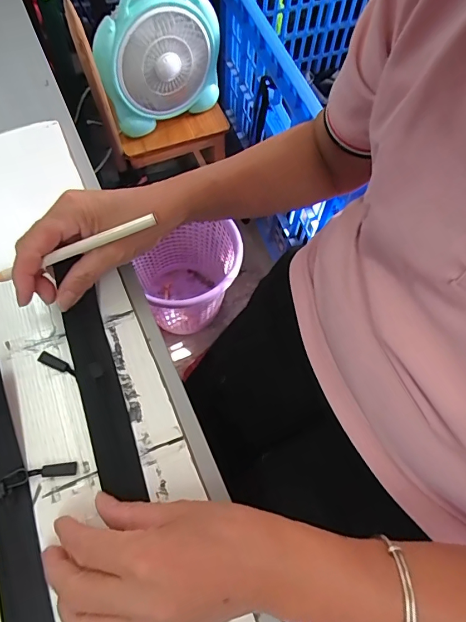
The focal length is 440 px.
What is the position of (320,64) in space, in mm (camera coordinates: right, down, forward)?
(232, -655, 1141)

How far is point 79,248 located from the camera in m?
0.326

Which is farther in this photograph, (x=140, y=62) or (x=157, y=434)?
(x=140, y=62)

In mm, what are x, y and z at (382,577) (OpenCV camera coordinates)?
(88, 157, 268)

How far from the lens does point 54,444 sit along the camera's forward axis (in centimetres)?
32.4

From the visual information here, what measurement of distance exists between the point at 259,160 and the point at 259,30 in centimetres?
57.1

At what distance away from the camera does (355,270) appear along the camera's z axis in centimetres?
39.5

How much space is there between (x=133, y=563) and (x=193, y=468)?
0.091m

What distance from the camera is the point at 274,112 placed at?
0.858 m

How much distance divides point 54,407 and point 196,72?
71.7cm

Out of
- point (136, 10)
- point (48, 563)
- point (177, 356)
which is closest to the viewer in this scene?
point (48, 563)

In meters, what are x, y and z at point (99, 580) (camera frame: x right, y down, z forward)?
(-0.075, 0.151, 0.250)

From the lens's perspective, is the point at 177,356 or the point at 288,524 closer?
the point at 288,524

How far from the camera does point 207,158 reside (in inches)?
38.28

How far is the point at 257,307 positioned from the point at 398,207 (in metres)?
0.292

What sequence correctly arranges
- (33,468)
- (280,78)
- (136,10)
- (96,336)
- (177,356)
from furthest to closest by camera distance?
(177,356) → (280,78) → (136,10) → (96,336) → (33,468)

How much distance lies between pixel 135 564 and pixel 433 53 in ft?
1.052

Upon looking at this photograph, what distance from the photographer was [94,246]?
32.9 cm

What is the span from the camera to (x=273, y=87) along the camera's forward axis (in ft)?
2.646

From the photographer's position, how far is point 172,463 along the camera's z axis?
0.326 m

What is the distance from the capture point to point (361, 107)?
1.102 ft

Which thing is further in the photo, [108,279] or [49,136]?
[49,136]

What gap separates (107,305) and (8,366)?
92mm
